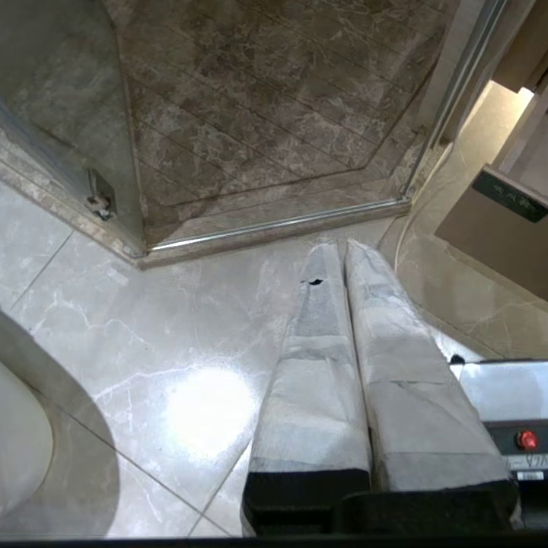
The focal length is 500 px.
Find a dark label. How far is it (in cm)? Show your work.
Position in the image: (489, 185)
Edges: (476, 178), (543, 217)
Size in pixels = √((543 - 476)² + (217 - 178)²) = 78 px
Actual size ≈ 9.2 cm
Distance = focal length × actual size / size in pixels = 500 × 9.2 / 78 = 59.0 cm
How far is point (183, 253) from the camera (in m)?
0.981
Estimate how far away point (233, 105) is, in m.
1.058
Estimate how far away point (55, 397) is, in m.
0.924
